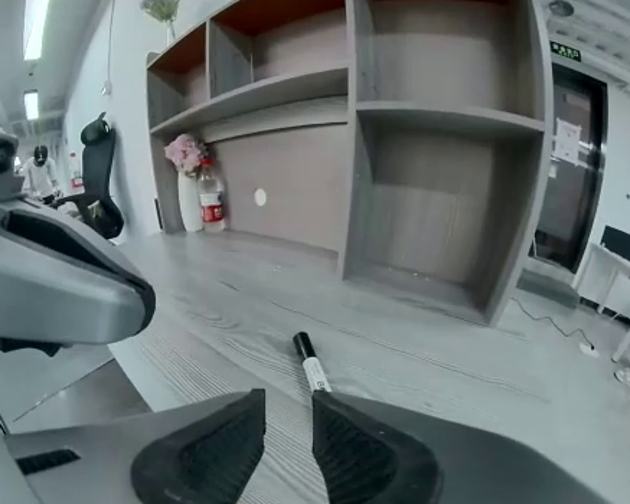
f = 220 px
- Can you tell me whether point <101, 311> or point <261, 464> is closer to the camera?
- Point <101, 311> is nearer the lens.
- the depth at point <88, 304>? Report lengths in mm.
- About 49 millimetres from the camera.
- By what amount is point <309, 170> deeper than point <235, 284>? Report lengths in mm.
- About 149 millimetres.
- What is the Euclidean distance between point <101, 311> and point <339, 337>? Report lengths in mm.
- Around 226 millimetres, point to point.
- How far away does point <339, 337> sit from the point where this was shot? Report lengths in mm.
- Somewhere near 237 millimetres.
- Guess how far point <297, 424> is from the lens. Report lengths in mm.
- That's 136 millimetres.
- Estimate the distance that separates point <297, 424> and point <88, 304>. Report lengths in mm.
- roughly 160 millimetres
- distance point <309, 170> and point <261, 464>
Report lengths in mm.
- Roughly 508 millimetres in a straight line.
